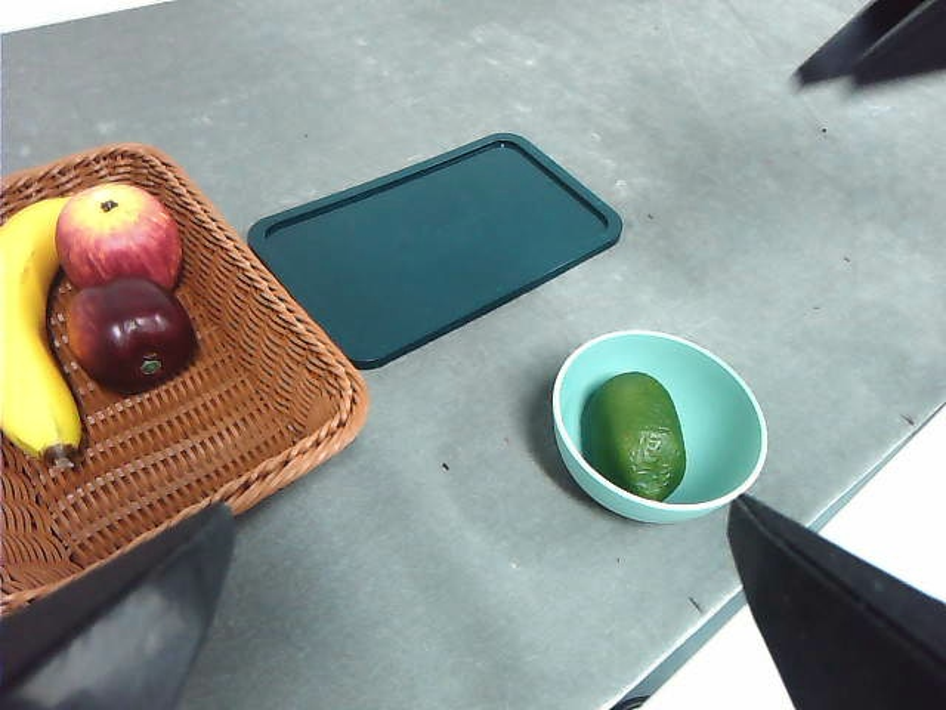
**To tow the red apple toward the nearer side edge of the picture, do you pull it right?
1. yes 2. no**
2

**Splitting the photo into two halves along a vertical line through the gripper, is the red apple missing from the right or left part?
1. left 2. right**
2

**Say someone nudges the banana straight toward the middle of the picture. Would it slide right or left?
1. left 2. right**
2

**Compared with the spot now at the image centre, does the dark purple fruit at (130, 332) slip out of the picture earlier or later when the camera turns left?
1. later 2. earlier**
1

